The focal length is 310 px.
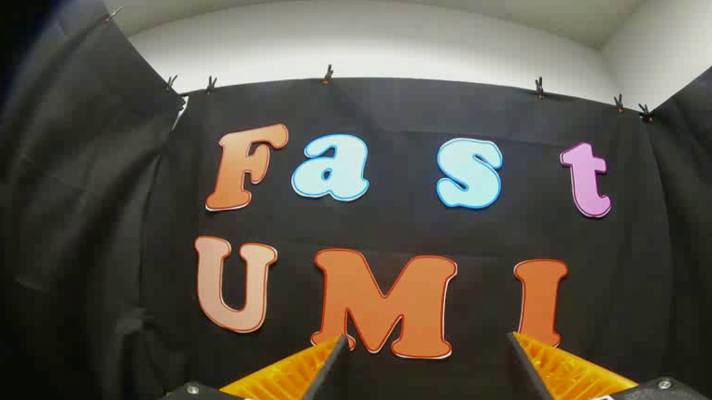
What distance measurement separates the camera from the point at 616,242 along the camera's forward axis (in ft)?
2.073

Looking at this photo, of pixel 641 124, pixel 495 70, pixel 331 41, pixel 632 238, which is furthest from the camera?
pixel 331 41

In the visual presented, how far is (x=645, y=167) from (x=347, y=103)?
3.525 feet

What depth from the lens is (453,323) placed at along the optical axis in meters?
0.651

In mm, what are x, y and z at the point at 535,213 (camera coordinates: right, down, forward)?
(475, 41, 717)

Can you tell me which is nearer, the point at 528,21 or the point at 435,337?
the point at 435,337

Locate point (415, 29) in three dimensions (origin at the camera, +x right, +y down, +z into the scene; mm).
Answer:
(367, -1518, 1989)

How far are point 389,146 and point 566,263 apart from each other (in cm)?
62.7

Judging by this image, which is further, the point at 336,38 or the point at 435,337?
the point at 336,38

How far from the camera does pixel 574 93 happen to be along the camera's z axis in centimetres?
168.4

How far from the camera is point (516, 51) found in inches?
73.42

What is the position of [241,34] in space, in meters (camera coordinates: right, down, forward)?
(-1.077, -1.571, 2.104)

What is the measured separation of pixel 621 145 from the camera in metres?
0.747

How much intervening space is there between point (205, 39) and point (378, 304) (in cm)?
284.3

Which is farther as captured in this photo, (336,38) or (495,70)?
(336,38)

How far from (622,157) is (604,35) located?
218.8 centimetres

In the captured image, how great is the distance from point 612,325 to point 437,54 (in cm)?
208.7

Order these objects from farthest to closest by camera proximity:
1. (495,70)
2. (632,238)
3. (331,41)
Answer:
(331,41) > (495,70) > (632,238)

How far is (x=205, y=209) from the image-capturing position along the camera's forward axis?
92.4cm

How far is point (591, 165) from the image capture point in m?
0.737

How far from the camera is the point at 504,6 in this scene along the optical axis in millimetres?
1850

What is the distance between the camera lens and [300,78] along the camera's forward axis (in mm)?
1117

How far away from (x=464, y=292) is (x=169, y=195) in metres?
1.044
